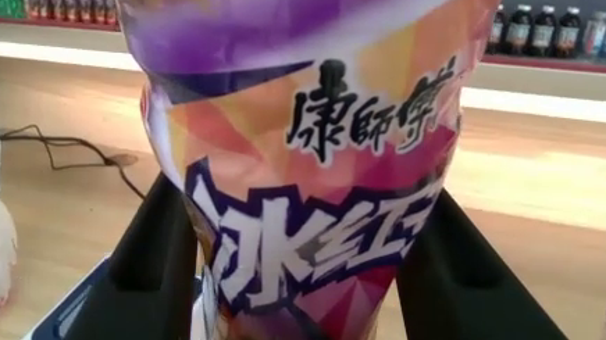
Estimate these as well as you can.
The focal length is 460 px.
Measured from the camera, the closer of point (356, 257) and point (81, 275) is point (356, 257).
The camera is separated from point (577, 307) by 40 cm.
Along the camera's viewing axis, point (22, 253) is 41 cm out.
Measured in 3D, the distance from point (81, 275) to point (231, 143) is 39 cm.
Measured in 3D, the distance from point (577, 307) to point (249, 268) is 40 cm.
In camera coordinates, point (249, 268) has a depth of 8 cm.
From the lens, point (355, 232) is about 8 cm away.
The estimated depth of point (231, 143) from the camera is 7 cm.
